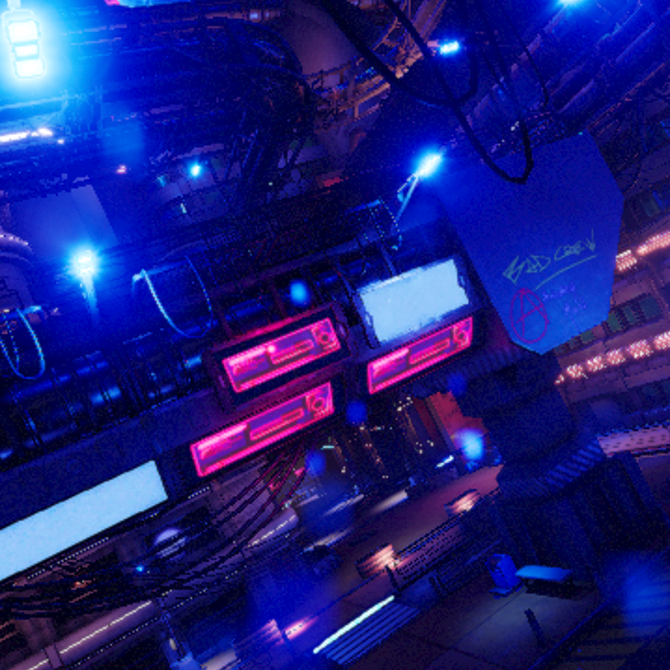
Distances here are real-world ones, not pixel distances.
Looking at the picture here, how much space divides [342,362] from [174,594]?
2135 centimetres

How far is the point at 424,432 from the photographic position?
47.7 metres

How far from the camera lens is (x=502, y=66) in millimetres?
6895

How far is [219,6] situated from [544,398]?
47787 mm

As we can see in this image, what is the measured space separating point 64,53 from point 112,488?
1481cm

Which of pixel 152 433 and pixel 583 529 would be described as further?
pixel 583 529

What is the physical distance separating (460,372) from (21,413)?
43.6 ft

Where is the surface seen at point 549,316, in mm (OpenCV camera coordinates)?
(6592, -542, 17854)

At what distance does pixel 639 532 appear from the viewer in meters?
18.2

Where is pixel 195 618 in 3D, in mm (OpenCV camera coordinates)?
(-7289, 15029, 31487)

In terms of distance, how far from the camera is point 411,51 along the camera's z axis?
31.5 meters

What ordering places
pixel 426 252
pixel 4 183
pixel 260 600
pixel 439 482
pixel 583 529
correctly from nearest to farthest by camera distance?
pixel 426 252 → pixel 583 529 → pixel 4 183 → pixel 260 600 → pixel 439 482

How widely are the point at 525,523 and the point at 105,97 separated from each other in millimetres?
21213

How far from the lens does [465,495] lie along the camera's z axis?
3487cm

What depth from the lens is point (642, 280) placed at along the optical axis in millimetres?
30357

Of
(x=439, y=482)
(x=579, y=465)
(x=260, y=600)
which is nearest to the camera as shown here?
(x=579, y=465)

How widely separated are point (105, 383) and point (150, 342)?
1.39 metres

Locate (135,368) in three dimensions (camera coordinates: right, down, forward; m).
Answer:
(-4.48, 0.79, 13.86)

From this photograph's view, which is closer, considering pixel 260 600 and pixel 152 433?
pixel 152 433

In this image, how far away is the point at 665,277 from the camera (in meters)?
29.3

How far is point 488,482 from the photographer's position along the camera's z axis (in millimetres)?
38838

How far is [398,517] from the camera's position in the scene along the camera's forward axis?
41.8m

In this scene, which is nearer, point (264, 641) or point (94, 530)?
point (94, 530)
